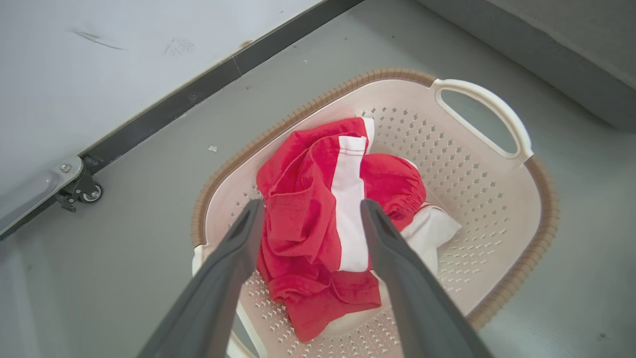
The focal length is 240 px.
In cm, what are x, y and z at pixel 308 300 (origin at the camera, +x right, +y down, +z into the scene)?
(-0.9, 14.2, 26.9)

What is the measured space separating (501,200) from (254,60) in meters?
0.49

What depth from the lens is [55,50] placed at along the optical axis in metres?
0.29

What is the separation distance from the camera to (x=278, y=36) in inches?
19.62

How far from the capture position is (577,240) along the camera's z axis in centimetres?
32.5

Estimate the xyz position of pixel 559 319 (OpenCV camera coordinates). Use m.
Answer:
(0.309, 0.188, 0.289)

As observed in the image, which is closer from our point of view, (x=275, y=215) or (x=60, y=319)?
(x=275, y=215)

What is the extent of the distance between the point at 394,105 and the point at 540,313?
325 mm

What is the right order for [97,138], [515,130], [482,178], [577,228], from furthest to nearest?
[97,138] > [577,228] > [482,178] > [515,130]

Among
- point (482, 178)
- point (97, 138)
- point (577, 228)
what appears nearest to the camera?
point (482, 178)

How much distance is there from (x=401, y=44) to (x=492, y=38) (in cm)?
17.4

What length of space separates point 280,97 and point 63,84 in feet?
1.07

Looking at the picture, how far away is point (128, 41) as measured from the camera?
340 millimetres

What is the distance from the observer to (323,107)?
0.26 meters

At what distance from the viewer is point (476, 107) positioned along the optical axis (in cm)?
42.6

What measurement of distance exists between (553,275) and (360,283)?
0.27m

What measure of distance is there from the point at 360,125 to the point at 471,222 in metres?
0.16

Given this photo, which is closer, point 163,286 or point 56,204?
point 163,286

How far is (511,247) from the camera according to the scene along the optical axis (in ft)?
0.66

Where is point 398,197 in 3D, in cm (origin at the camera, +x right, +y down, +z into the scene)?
(8.6, 2.7, 25.8)

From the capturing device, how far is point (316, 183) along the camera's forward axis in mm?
232

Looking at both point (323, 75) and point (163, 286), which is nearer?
point (163, 286)

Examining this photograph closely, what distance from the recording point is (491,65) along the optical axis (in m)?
0.46
